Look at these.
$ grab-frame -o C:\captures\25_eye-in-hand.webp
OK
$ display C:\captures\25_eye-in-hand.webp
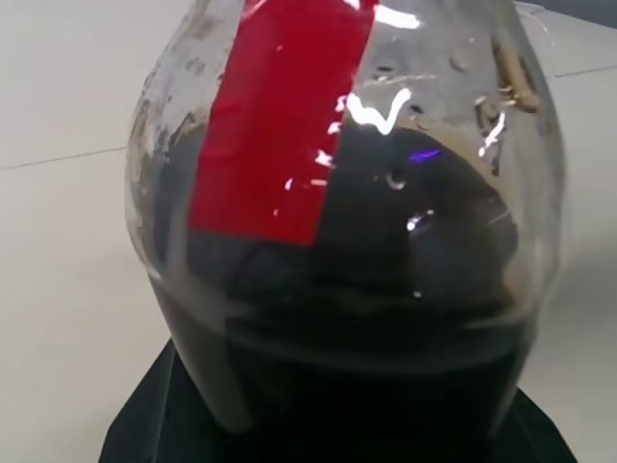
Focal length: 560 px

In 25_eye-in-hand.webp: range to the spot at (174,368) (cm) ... 7.0
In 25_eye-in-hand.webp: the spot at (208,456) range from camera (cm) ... 6.0
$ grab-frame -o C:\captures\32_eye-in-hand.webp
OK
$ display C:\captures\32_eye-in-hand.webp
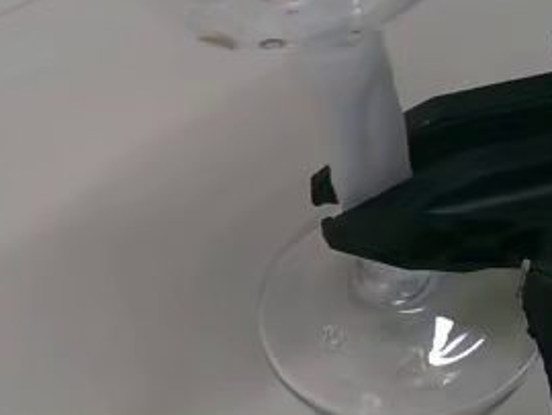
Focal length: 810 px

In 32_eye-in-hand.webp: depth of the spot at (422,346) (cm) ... 19.4
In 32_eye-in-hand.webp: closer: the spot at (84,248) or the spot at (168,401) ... spot at (168,401)
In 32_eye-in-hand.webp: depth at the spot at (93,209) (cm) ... 23.1
